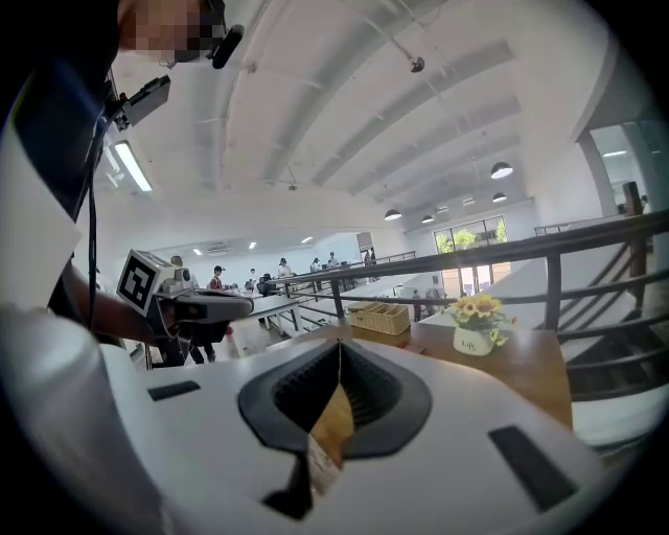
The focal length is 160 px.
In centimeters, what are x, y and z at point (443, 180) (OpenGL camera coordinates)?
(371.6, 296.7, -463.3)

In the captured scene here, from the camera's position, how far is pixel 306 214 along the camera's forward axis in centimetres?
456.0

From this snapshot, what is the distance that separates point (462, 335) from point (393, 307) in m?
0.356

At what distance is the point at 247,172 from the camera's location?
3.189 meters

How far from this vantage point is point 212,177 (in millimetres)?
2671

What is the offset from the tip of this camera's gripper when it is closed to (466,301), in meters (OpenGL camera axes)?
(0.378, -0.059, -0.273)

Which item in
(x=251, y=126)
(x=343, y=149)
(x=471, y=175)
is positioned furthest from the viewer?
(x=471, y=175)

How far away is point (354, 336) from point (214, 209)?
4.213 m

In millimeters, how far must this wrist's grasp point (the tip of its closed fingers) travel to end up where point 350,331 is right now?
699

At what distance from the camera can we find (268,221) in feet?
12.778

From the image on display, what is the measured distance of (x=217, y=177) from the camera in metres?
2.661

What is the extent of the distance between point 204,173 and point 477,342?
14.648ft

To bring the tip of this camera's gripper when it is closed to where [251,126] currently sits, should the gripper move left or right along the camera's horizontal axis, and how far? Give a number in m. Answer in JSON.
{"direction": "left", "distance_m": 1.533}

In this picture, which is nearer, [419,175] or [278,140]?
[278,140]

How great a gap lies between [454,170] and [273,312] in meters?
6.270

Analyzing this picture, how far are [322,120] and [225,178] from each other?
7.891ft

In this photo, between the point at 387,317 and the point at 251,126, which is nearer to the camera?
the point at 387,317

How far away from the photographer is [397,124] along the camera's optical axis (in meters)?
2.703

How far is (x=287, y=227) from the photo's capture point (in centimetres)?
420.5

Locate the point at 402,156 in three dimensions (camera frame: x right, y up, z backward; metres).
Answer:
(1.829, 3.095, -3.852)

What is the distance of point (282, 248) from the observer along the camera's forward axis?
18.722 ft

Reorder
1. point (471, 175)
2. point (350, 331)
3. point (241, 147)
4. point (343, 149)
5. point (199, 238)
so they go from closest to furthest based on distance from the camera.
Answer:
point (350, 331) → point (241, 147) → point (199, 238) → point (343, 149) → point (471, 175)

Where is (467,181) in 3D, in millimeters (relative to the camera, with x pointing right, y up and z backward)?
(4420, 2831, -4166)

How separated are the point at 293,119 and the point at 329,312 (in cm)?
326.2

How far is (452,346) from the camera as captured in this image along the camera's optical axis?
41.6cm

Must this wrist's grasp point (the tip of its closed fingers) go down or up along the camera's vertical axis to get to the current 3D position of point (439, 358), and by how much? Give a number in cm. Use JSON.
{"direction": "down", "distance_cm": 23.4}

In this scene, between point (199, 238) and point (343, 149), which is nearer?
point (199, 238)
